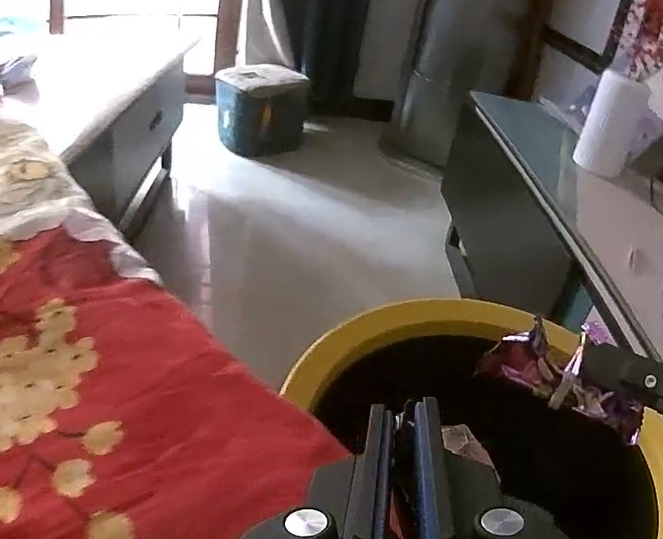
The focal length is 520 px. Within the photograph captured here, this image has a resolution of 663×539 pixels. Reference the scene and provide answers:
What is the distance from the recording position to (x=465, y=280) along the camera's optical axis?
3.862 ft

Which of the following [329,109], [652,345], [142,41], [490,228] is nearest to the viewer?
[652,345]

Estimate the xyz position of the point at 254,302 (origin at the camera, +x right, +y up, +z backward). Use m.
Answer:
(-0.170, -0.071, -1.143)

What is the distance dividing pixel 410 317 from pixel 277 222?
107.4cm

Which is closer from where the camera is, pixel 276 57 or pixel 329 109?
pixel 276 57

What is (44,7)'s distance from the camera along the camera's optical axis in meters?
1.868

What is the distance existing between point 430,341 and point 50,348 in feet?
0.839

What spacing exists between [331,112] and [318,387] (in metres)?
1.832

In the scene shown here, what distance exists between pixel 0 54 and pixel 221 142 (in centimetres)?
84.6

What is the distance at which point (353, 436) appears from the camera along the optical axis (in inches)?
13.89

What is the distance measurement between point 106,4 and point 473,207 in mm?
1893

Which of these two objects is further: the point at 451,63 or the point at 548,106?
the point at 451,63

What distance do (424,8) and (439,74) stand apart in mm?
237

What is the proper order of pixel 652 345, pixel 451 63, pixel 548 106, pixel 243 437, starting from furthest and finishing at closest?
pixel 451 63 > pixel 548 106 > pixel 652 345 > pixel 243 437

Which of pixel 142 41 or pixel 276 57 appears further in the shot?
pixel 276 57

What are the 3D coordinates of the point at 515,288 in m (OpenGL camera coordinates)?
(0.316, -0.030, -0.859)

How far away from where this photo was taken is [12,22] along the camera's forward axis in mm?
1578

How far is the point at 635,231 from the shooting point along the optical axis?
706mm

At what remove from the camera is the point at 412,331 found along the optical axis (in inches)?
14.20

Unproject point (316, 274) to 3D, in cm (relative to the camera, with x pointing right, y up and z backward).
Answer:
(-3.5, -1.2, -124.5)

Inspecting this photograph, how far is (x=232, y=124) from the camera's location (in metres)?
1.660

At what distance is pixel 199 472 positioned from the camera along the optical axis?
0.178 metres

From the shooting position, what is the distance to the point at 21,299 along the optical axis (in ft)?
0.757
